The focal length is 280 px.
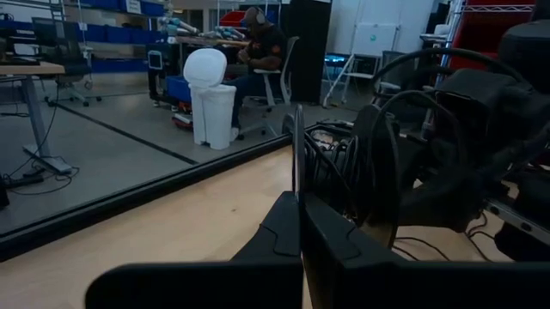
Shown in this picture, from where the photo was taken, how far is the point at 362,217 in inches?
5.08

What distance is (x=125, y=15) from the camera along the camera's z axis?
191.22 inches

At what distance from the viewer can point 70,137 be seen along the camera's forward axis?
8.633ft

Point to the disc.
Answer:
[298,154]

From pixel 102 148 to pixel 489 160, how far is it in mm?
2834

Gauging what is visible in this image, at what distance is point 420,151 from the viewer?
235 millimetres

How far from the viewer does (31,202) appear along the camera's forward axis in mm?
1615

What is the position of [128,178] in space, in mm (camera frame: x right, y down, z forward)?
(-1064, 159, 1984)

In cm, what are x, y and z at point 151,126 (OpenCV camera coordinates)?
(-144.0, -34.8, 319.0)

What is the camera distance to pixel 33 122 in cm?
202.3

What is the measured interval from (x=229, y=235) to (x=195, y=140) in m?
2.684

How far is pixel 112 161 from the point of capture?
221.7cm

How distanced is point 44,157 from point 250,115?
2080 millimetres

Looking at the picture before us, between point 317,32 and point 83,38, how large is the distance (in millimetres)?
3839

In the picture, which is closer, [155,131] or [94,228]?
[94,228]

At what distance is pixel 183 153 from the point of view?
2539 mm

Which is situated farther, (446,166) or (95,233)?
(95,233)

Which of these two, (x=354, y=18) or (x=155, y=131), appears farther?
(x=354, y=18)
